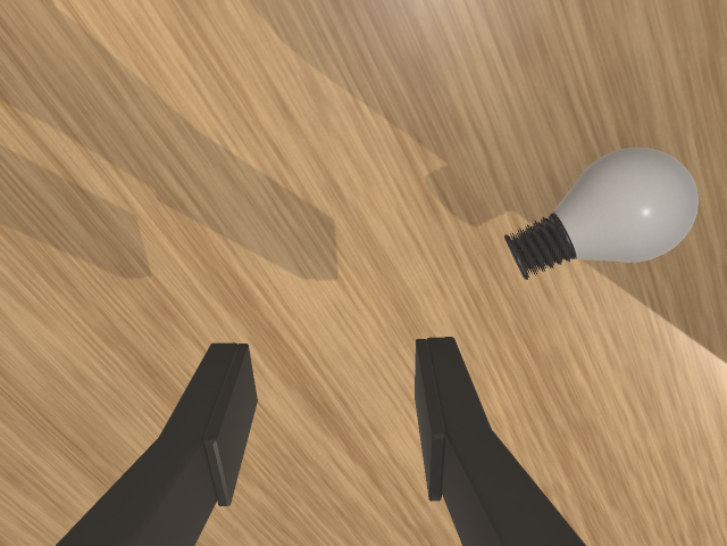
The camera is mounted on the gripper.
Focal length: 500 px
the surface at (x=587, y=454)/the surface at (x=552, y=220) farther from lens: surface at (x=587, y=454)
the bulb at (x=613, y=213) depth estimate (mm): 100
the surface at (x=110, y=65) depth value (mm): 111
